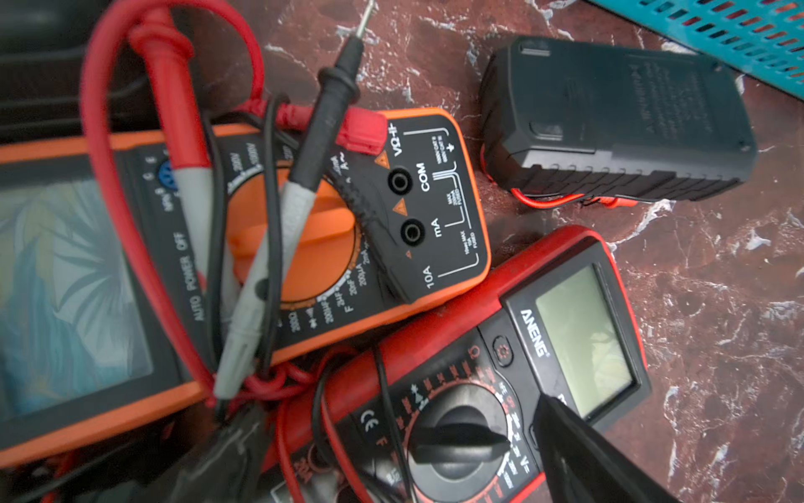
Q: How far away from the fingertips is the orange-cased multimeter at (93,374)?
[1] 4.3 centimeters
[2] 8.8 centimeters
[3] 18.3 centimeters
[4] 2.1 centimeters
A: [2] 8.8 centimeters
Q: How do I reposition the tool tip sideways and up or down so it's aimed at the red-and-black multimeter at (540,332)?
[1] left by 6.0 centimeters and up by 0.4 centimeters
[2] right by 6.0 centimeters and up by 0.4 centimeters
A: [2] right by 6.0 centimeters and up by 0.4 centimeters
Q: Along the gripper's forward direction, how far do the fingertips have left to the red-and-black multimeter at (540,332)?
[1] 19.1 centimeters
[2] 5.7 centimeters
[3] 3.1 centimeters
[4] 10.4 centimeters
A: [3] 3.1 centimeters
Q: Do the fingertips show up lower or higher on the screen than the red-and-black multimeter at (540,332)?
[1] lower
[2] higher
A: [1] lower
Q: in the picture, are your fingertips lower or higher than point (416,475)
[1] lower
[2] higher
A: [2] higher
